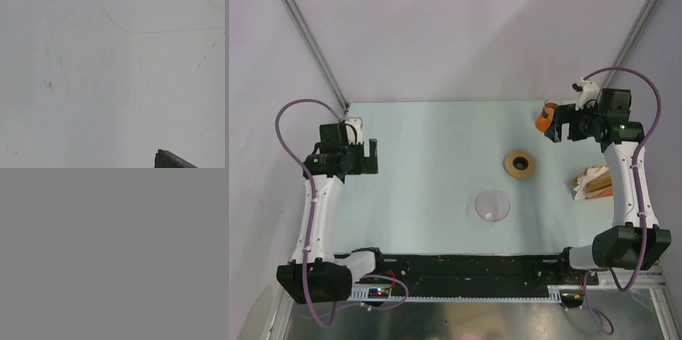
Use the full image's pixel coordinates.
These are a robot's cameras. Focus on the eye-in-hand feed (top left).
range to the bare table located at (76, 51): 35.0 cm
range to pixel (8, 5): 34.3 cm
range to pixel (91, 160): 35.5 cm
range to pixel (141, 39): 35.5 cm
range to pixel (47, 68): 34.8 cm
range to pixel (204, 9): 35.8 cm
